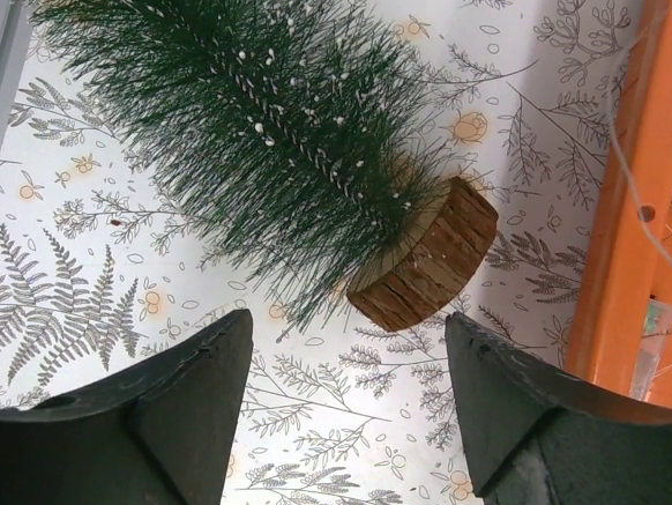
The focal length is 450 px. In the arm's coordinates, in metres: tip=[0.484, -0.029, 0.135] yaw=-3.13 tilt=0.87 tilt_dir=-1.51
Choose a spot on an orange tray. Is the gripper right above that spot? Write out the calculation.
Orange tray: at (626, 272)
Where the gripper would land: (355, 305)
Offset right in the image ≈ 0.097 m
Offset up in the image ≈ 0.017 m
Image right, in the arm's axes = (cos(yaw), sin(yaw)) = (cos(-3.13), sin(-3.13)) = (-1.000, -0.012)
Image up, in the arm's axes = (-sin(yaw), cos(yaw)) = (0.012, -1.000)
Move = offset right × image right + offset up × image up = 0.097 × (-1.000, -0.012) + 0.017 × (0.012, -1.000) = (-0.097, -0.018) m
Goal = tip + move = (0.484, -0.029) + (-0.097, -0.018) = (0.387, -0.047) m
Distance to move = √((-0.097)² + (-0.018)²) = 0.099 m
Lined up (within 0.02 m)? 0.099 ≥ 0.02, so no
